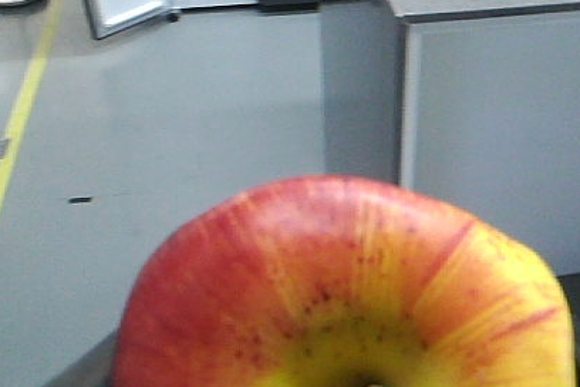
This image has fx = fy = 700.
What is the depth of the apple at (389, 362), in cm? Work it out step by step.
Actual size ≈ 6.1 cm
Edges: (114, 362), (573, 362)
Size in the image = 573 − 114 = 459 px
Distance = focal length × actual size / size in the image = 700 × 6.1 / 459 = 9.3 cm
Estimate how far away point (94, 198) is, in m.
2.108
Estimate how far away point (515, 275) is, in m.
0.096
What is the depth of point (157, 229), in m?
1.988
